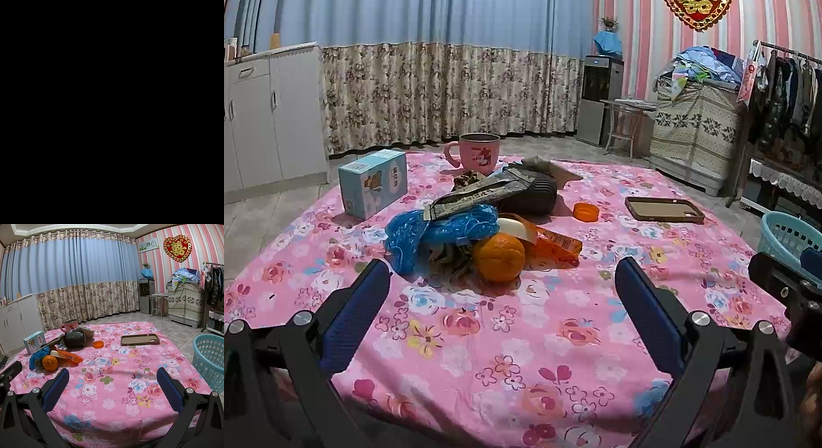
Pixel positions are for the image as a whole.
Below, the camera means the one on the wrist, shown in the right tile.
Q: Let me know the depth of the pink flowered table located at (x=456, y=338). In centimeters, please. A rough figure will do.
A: 19 cm
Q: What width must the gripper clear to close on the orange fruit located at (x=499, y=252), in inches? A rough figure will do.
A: 2 in
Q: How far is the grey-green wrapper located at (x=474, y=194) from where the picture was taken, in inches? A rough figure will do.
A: 12 in
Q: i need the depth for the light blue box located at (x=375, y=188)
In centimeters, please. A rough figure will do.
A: 35 cm
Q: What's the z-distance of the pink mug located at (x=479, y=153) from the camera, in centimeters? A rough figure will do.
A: 50 cm
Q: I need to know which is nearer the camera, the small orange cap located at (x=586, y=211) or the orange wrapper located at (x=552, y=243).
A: the orange wrapper
